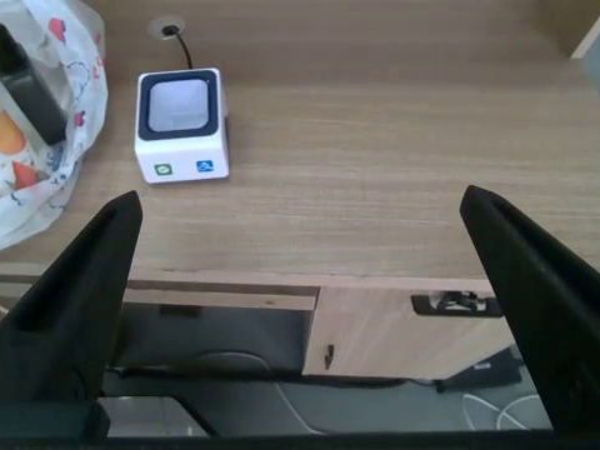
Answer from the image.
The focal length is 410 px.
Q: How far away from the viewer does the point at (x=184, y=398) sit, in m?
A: 0.982
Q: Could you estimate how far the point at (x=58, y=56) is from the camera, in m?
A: 0.495
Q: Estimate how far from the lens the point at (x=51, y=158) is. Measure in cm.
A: 45.3
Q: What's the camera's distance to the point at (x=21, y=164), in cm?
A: 38.1
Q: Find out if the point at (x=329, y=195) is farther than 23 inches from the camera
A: No
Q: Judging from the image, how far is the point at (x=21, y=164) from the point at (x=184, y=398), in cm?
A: 77.3
